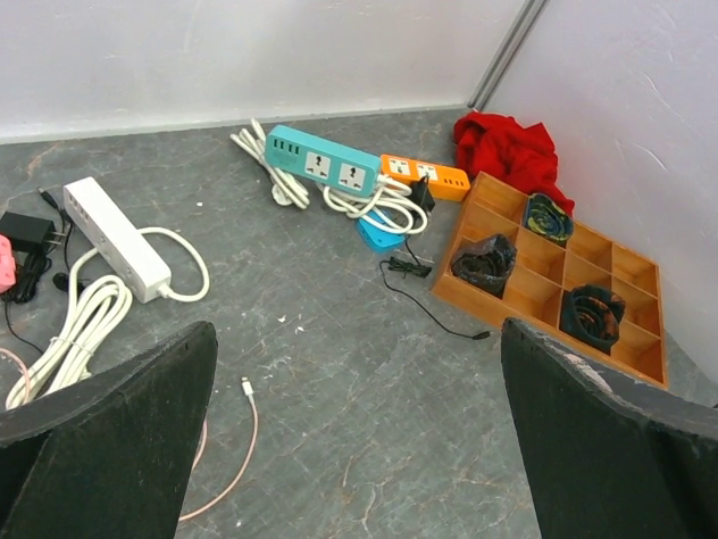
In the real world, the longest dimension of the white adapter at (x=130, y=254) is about 15.8 centimetres.
